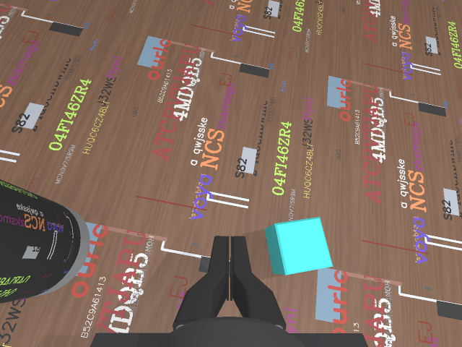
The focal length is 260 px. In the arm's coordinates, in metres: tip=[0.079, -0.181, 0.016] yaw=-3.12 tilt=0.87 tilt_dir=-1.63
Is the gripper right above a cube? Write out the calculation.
Cube: pixel (297, 246)
Spot straight below the gripper: (224, 252)
Gap right in the image ~ 0.045 m
Gap up in the image ~ 0.003 m
Image right, in the arm's axes = (cos(yaw), sin(yaw)) = (cos(-3.12), sin(-3.12)) = (-1.000, -0.022)
Image up, in the arm's axes = (-sin(yaw), cos(yaw)) = (0.022, -1.000)
Move = gap right * image right + gap up * image up = 0.045 * (-1.000, -0.022) + 0.003 * (0.022, -1.000) = (-0.045, -0.004) m
Target = tip + move = (0.079, -0.181) + (-0.045, -0.004) = (0.034, -0.185) m
Length of the move = sqrt((-0.045)**2 + (-0.004)**2) = 0.045 m
Lined up (within 0.02 m)? 0.045 >= 0.02, so no
